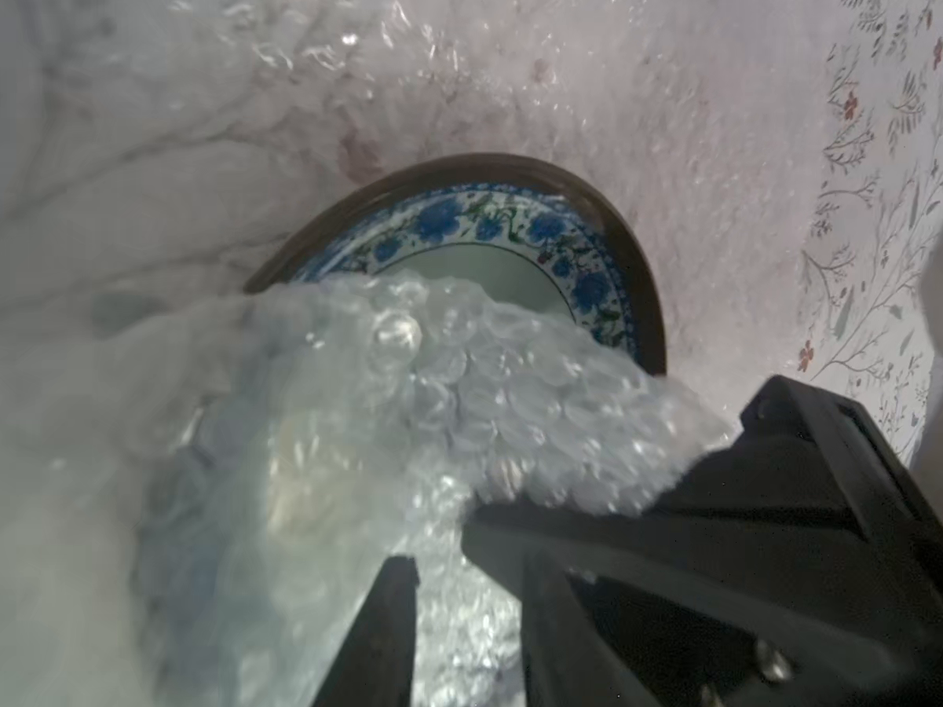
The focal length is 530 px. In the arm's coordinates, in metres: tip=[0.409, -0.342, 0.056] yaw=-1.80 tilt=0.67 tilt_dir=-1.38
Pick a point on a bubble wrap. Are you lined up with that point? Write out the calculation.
Bubble wrap: pixel (411, 400)
Going straight down, the gripper lands at: (415, 494)
Gap right in the image: about 0.000 m
Gap up in the image: about 0.022 m
Image right, in the arm's axes = (cos(yaw), sin(yaw)) = (cos(-1.80), sin(-1.80)) = (-0.227, -0.974)
Image up, in the arm's axes = (-sin(yaw), cos(yaw)) = (0.974, -0.227)
Move = gap right * image right + gap up * image up = 0.000 * (-0.227, -0.974) + 0.022 * (0.974, -0.227) = (0.021, -0.005) m
Goal = tip + move = (0.409, -0.342) + (0.021, -0.005) = (0.430, -0.347) m
Length of the move = sqrt(0.021^2 + (-0.005)^2) = 0.022 m
Lined up (within 0.02 m)? 0.022 >= 0.02, so no
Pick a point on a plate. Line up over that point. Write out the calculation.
Plate: pixel (495, 220)
Going straight down, the gripper lands at: (415, 494)
Gap right in the image: about 0.029 m
Gap up in the image: about 0.056 m
Image right, in the arm's axes = (cos(yaw), sin(yaw)) = (cos(-1.80), sin(-1.80)) = (-0.227, -0.974)
Image up, in the arm's axes = (-sin(yaw), cos(yaw)) = (0.974, -0.227)
Move = gap right * image right + gap up * image up = 0.029 * (-0.227, -0.974) + 0.056 * (0.974, -0.227) = (0.048, -0.041) m
Goal = tip + move = (0.409, -0.342) + (0.048, -0.041) = (0.457, -0.383) m
Length of the move = sqrt(0.048^2 + (-0.041)^2) = 0.063 m
Lined up to begin with (within 0.02 m)? 0.063 >= 0.02, so no
